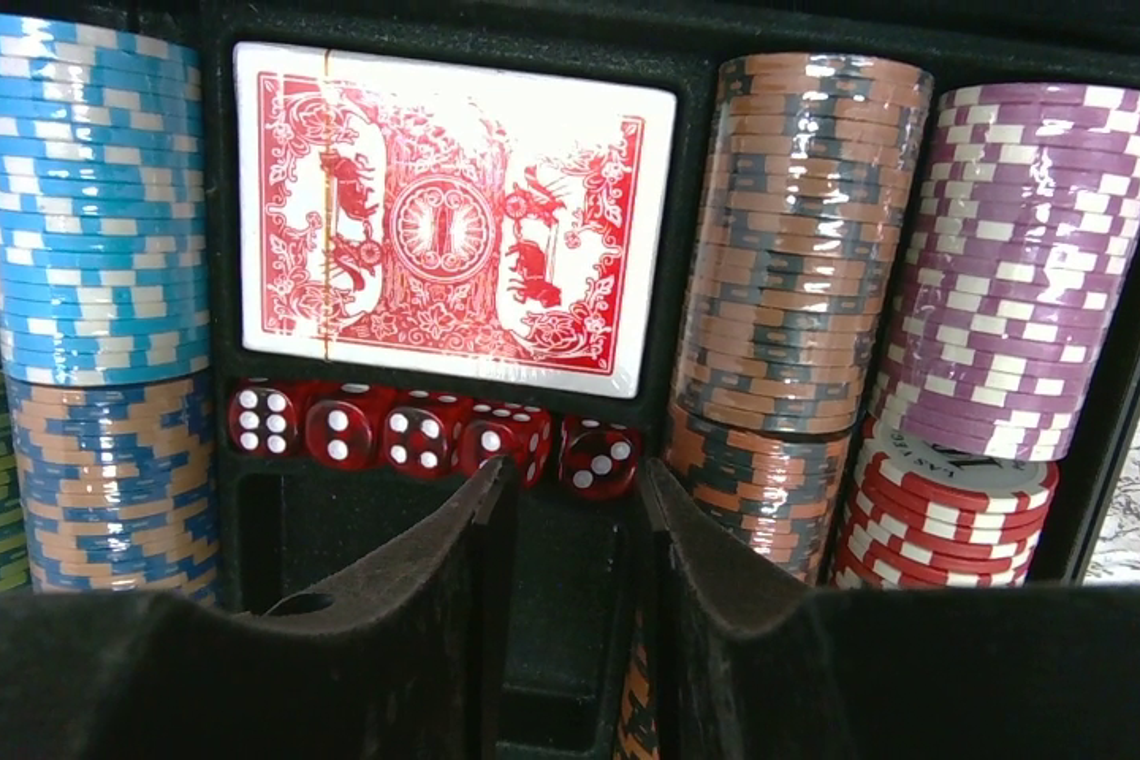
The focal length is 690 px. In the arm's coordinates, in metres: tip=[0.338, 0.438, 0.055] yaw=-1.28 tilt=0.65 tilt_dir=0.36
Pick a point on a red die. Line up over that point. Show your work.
Red die: at (602, 447)
Where the gripper would land: (583, 457)
Gap right in the image ≈ 0.004 m
Gap up in the image ≈ 0.002 m
Image right, in the arm's axes = (cos(yaw), sin(yaw)) = (cos(-1.28), sin(-1.28)) = (0.287, -0.958)
Image up, in the arm's axes = (-sin(yaw), cos(yaw)) = (0.958, 0.287)
Move = gap right × image right + gap up × image up = 0.004 × (0.287, -0.958) + 0.002 × (0.958, 0.287) = (0.003, -0.003) m
New position = tip + move = (0.338, 0.438) + (0.003, -0.003) = (0.341, 0.435) m
Distance to move = √(0.003² + (-0.003)²) = 0.004 m
Lined up already (within 0.02 m)? 0.004 < 0.02, so yes
